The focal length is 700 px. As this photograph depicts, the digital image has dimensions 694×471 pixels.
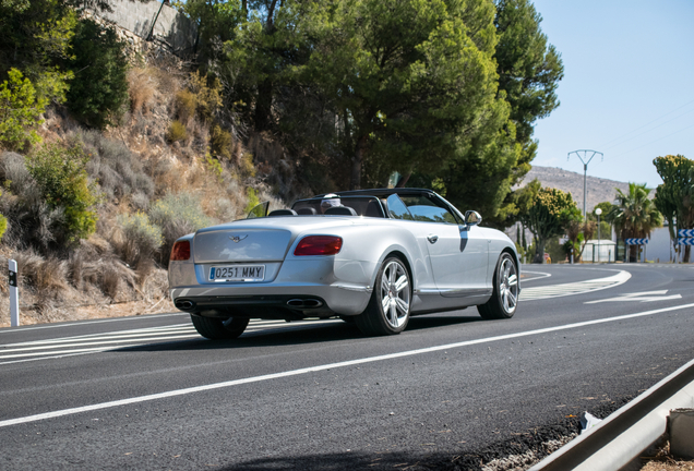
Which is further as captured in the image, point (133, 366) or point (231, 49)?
point (231, 49)

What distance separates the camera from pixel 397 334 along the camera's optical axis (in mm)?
6984

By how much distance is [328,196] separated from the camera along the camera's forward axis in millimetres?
7684

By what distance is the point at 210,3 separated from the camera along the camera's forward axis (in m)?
26.9

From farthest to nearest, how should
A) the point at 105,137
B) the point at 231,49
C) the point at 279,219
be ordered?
1. the point at 231,49
2. the point at 105,137
3. the point at 279,219

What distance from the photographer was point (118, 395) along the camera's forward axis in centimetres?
422

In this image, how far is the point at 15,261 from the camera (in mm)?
12805

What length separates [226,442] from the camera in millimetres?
3145

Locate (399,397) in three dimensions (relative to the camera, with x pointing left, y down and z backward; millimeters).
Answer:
(-302, 925, -4023)

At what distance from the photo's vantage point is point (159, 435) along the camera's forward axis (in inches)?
129

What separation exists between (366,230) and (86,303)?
963 centimetres

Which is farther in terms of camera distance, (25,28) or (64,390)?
(25,28)

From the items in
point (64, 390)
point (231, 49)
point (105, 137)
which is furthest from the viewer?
point (231, 49)

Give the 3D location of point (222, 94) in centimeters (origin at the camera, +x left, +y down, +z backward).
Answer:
(467, -528, -2634)

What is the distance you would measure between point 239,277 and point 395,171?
2088 centimetres

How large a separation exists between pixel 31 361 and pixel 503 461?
14.9ft

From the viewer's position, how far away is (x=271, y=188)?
83.9 ft

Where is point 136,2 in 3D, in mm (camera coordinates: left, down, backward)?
(7442, -8253, -24969)

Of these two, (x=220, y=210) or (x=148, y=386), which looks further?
(x=220, y=210)

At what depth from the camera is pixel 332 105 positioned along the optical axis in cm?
2669

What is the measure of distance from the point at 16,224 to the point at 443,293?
10.6 metres

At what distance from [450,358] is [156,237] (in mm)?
12325

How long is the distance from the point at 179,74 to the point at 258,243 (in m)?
20.4
